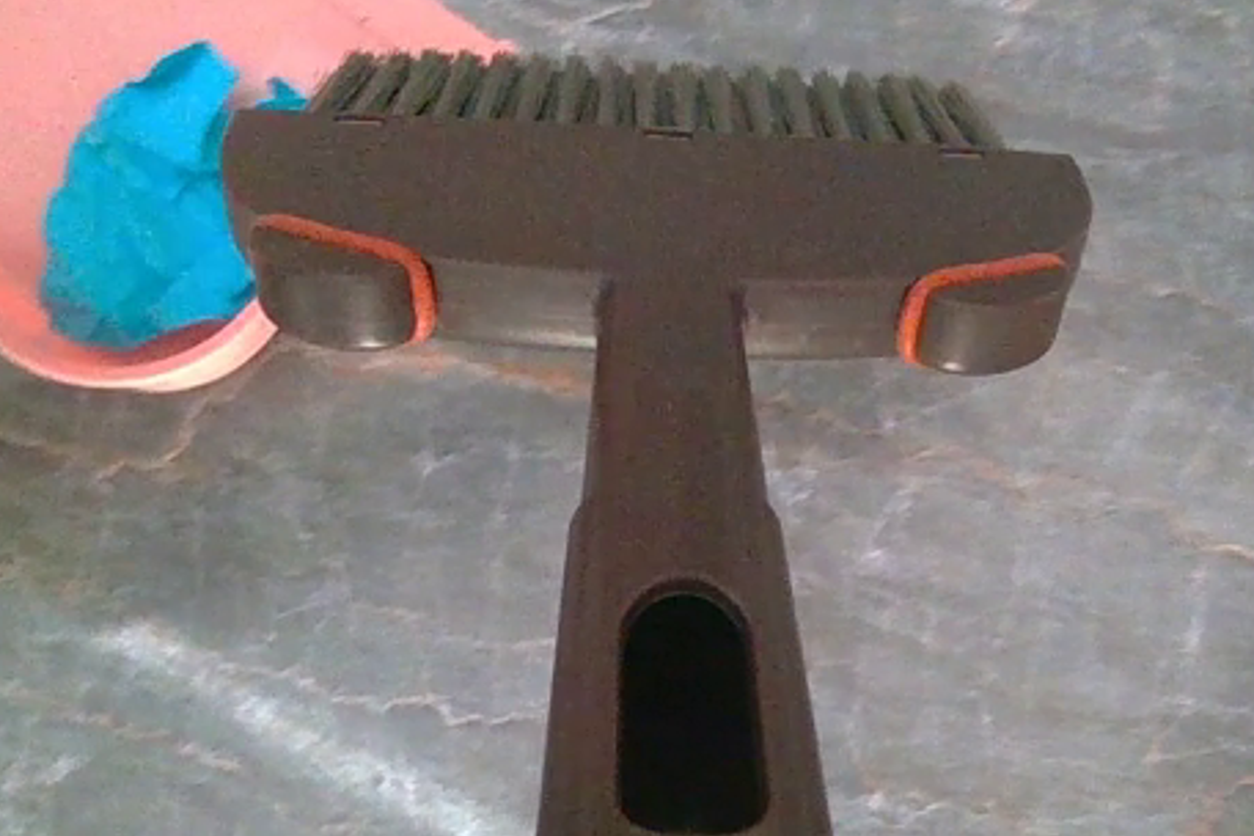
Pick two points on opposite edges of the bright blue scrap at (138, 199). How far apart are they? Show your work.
Real span ≈ 6.2 cm
Edge pixels: (128, 84), (152, 339)
Span in the image = √((152 - 128)² + (339 - 84)²) = 256 px
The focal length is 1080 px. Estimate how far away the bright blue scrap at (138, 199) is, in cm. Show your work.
Depth = focal length × real span / span in the image = 1080 × 6.2 / 256 = 26.2 cm
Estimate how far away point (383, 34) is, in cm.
26.1
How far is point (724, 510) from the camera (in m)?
0.111
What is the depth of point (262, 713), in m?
0.266
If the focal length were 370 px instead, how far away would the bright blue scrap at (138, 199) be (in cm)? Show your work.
Depth = focal length × real span / span in the image = 370 × 6.2 / 256 = 9.0 cm
